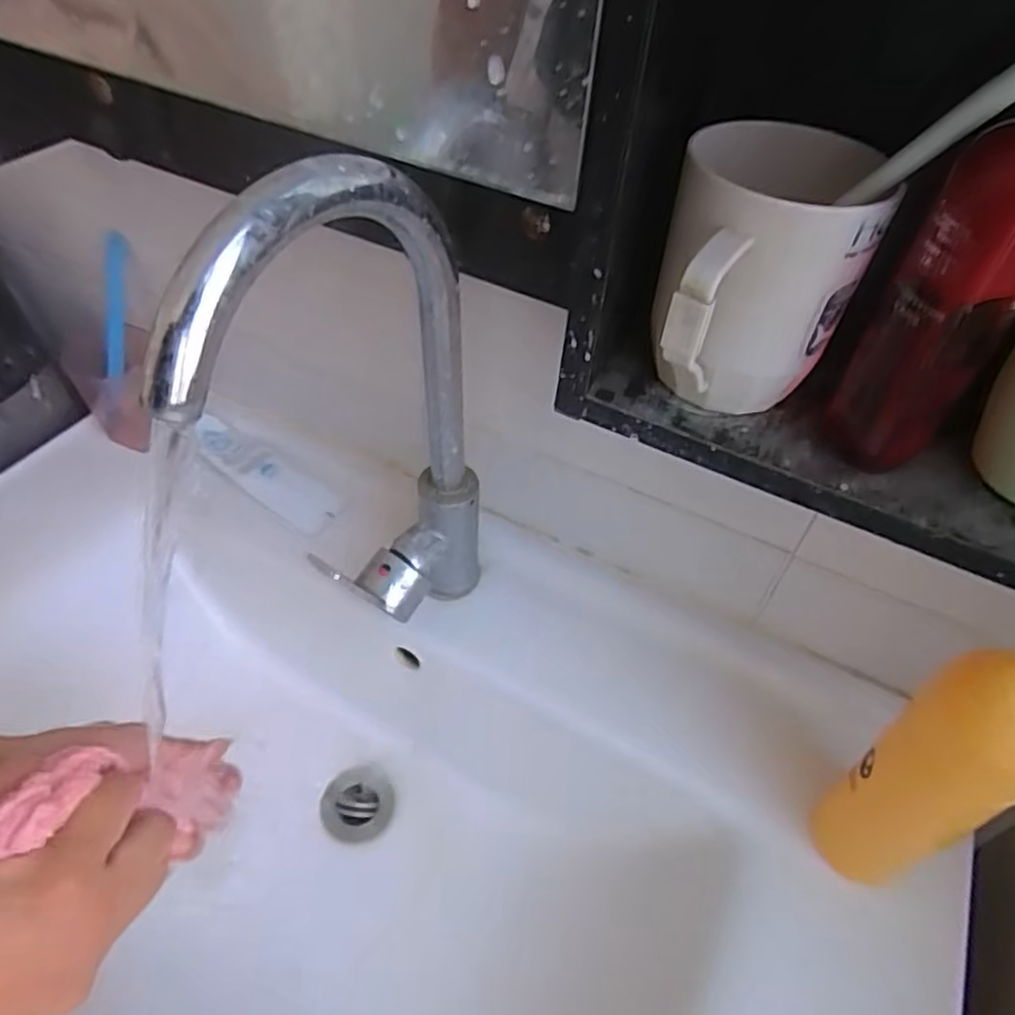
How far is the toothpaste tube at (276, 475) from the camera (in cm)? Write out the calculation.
Edge pixels: (197, 425), (331, 521)
Real size ≈ 14.5 cm
Apparent size = sqrt((331 - 197)^2 + (521 - 425)^2) = 165 px
Focal length ≈ 700 px
Depth = focal length * real size / apparent size = 700 * 14.5 / 165 = 61.5 cm
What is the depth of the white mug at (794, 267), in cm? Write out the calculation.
Edge pixels: (801, 124), (738, 415)
Real size ≈ 12.7 cm
Apparent size = sqrt((801 - 738)^2 + (415 - 124)^2) = 298 px
Depth = focal length * real size / apparent size = 700 * 12.7 / 298 = 29.8 cm
